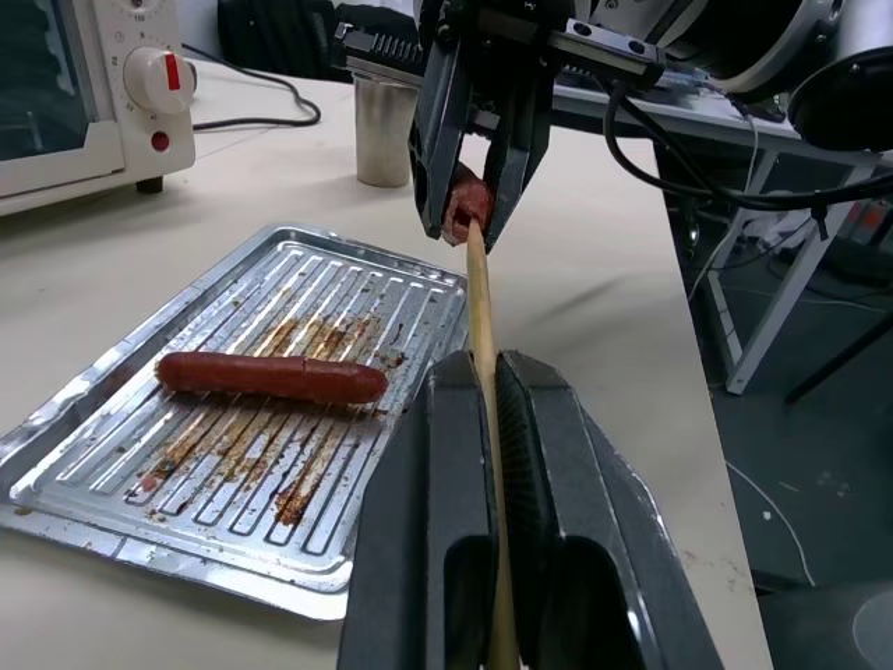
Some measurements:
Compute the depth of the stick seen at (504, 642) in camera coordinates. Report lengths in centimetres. 6 cm
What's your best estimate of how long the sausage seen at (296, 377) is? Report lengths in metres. 0.09 m
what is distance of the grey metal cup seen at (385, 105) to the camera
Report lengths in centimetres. 43 cm
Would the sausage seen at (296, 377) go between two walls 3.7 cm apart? yes
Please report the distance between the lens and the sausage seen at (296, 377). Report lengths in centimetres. 23 cm
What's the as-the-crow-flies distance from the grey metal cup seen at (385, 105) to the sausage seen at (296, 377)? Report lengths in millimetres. 289 mm
